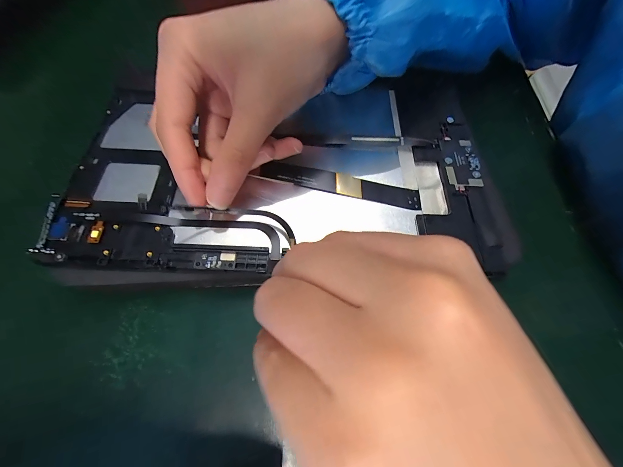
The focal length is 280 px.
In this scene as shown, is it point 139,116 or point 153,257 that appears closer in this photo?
point 153,257

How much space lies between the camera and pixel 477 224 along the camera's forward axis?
155 millimetres

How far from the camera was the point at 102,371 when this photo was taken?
0.14 meters

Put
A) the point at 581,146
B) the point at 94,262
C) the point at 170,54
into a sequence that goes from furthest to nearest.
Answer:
the point at 581,146
the point at 94,262
the point at 170,54

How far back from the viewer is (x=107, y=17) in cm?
33.4

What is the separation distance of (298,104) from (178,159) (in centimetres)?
6.5

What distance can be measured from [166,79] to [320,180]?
0.291ft

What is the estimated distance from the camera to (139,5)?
34.0 cm

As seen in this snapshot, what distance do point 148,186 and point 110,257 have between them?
4.5cm

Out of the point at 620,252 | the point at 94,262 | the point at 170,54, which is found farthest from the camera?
the point at 620,252

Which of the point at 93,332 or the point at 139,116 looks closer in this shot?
the point at 93,332

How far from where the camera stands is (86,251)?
5.45 inches

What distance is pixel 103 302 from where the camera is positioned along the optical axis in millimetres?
148

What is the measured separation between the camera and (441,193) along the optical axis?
0.16 m

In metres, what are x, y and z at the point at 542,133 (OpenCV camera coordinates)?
(0.188, -0.081, 0.224)

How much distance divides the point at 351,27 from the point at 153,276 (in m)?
0.16

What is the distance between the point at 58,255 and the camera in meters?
0.14

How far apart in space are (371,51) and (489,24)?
10.6 cm

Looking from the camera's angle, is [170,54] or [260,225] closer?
[170,54]

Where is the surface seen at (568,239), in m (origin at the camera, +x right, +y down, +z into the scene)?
(0.175, 0.004, 0.187)

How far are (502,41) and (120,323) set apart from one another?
31.9 centimetres

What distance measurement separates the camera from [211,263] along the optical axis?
139 mm

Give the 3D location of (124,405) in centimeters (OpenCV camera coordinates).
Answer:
(-8.8, 8.1, 13.0)
